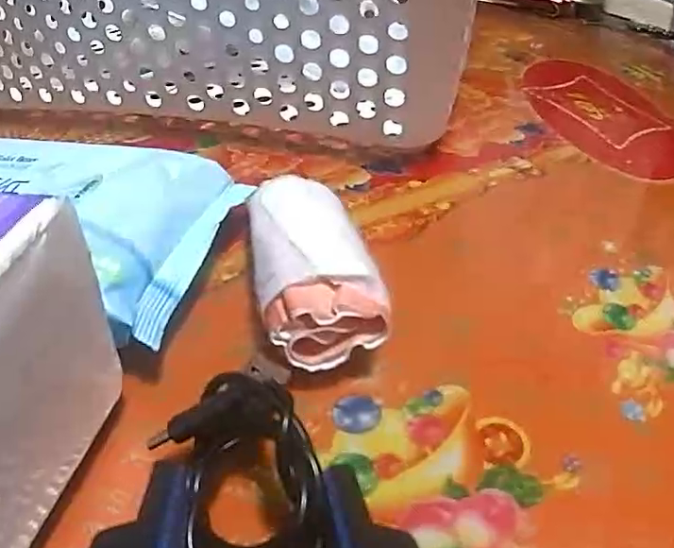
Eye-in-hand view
Prompt: Looking at this photo, would you say the surface at (x=121, y=117) is nearer to the camera than the surface at (x=6, y=414)?
Options: No | Yes
Response: No

Prompt: Report the depth value at the surface at (x=549, y=136).
Options: 145.0 centimeters | 65.9 centimeters | 13.6 centimeters | 30.0 centimeters
Response: 30.0 centimeters

Prompt: Estimate the distance that separates the surface at (x=377, y=26) and the surface at (x=549, y=136).
Options: 9.3 centimeters | 13.5 centimeters
Response: 13.5 centimeters

Prompt: The surface at (x=349, y=427) is it farther from camera than the surface at (x=377, y=26)?
Options: No | Yes
Response: No

Prompt: From the surface at (x=318, y=333), how far is the surface at (x=121, y=117)?
Options: 5.5 centimeters | 20.2 centimeters | 2.9 centimeters | 10.5 centimeters
Response: 20.2 centimeters

Prompt: Give the depth of the surface at (x=318, y=333) relative to the camera.
Options: 15.4 centimeters | 8.8 centimeters
Response: 15.4 centimeters

Prompt: Length of the straight line joining the surface at (x=563, y=336) and the surface at (x=349, y=427)?
Options: 8.3 centimeters | 29.3 centimeters | 15.6 centimeters
Response: 8.3 centimeters

